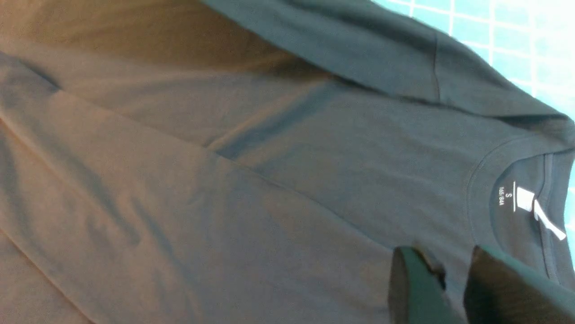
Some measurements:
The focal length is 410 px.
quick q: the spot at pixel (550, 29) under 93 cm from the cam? yes
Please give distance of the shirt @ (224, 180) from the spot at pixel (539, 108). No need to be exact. around 34 cm
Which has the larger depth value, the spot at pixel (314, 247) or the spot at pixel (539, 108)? the spot at pixel (539, 108)
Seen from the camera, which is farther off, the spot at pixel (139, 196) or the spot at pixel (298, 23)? the spot at pixel (298, 23)
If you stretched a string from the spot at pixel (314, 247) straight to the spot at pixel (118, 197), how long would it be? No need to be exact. around 18 cm
